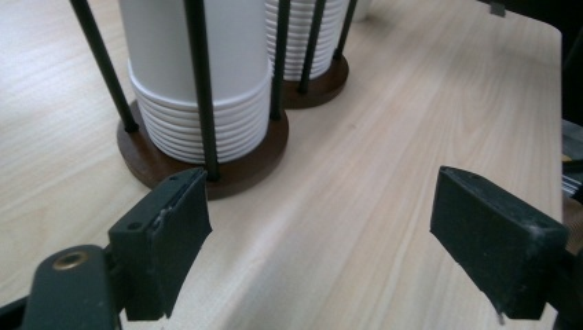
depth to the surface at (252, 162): 179 mm
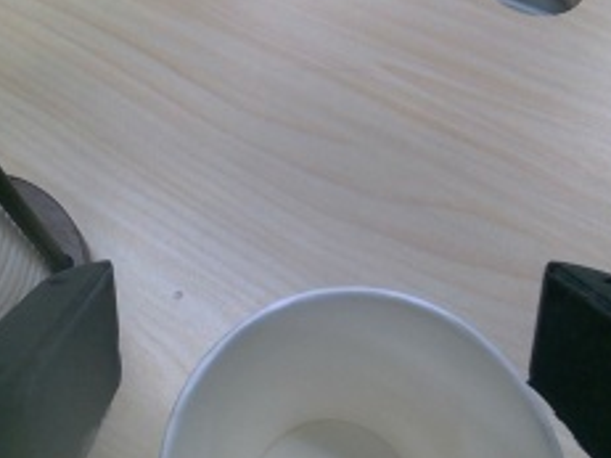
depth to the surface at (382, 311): 129 mm
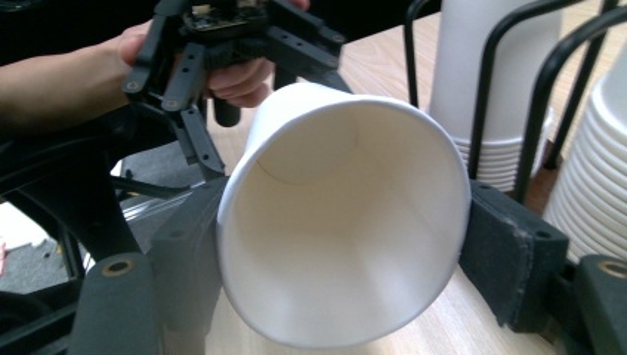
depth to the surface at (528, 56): 162 mm
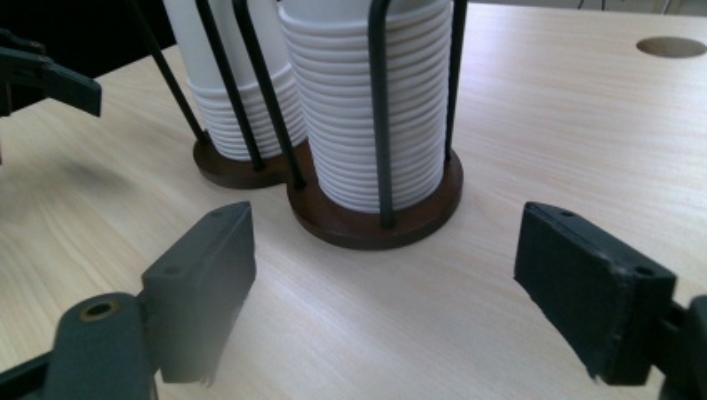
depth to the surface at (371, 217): 194 mm
